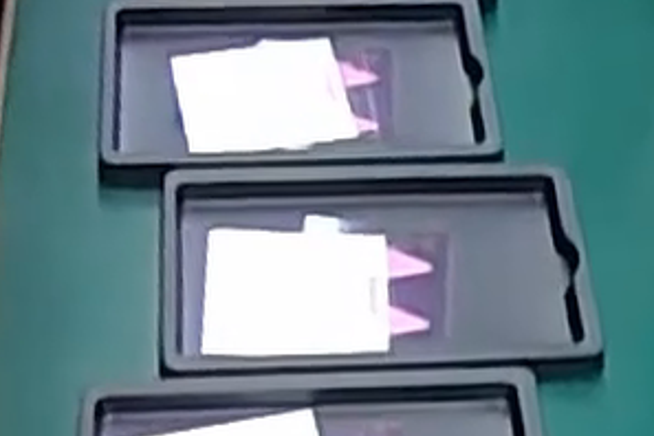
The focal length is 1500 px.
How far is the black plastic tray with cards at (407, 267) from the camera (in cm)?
56.8
